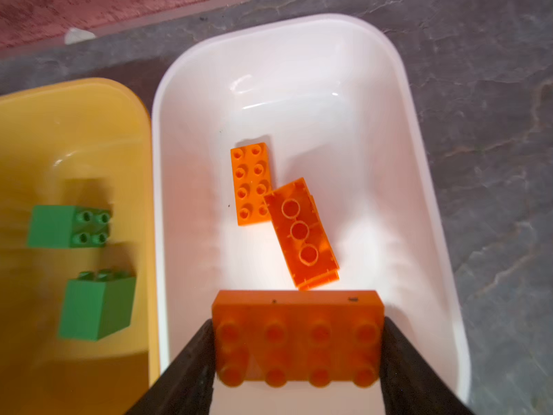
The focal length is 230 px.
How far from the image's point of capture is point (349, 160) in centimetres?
19.5

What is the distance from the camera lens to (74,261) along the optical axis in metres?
0.226

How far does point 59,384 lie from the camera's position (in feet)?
0.697

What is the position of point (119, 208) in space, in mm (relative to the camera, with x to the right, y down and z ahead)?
(-143, 1, 225)

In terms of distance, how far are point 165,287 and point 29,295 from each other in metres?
0.169

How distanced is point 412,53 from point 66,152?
334mm

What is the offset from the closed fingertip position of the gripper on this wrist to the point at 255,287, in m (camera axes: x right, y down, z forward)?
(-0.022, 0.013, 0.098)

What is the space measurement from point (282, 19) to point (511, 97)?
0.715 ft

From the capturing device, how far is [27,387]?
208mm

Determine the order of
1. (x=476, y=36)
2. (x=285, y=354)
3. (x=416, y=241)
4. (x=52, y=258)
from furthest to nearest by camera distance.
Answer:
(x=52, y=258)
(x=476, y=36)
(x=416, y=241)
(x=285, y=354)

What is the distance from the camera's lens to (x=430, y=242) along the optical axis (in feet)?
0.408

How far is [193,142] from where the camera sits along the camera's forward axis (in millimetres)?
188

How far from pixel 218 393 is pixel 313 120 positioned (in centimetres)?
22.3

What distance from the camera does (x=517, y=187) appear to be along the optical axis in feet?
0.569

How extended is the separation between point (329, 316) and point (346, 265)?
0.371 feet

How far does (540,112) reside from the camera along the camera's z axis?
0.580 feet

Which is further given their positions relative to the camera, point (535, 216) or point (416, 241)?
point (535, 216)

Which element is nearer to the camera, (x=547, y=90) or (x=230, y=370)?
(x=230, y=370)

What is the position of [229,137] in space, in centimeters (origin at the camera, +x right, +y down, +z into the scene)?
(-4.2, -6.0, 21.4)

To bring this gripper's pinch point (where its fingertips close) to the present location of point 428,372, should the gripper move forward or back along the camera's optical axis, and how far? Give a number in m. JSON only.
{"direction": "back", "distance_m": 0.032}

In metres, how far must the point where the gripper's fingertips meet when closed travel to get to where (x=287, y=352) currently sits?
0.014

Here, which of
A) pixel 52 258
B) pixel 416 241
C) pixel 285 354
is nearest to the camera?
pixel 285 354

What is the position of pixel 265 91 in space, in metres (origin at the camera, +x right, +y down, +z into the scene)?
(-0.009, -0.094, 0.201)

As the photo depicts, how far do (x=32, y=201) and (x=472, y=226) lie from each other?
382 mm

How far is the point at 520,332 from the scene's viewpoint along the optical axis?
0.162 metres

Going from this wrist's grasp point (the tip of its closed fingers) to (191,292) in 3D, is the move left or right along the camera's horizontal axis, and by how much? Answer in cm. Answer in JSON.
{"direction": "left", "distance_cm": 6.2}

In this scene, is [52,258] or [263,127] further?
[52,258]
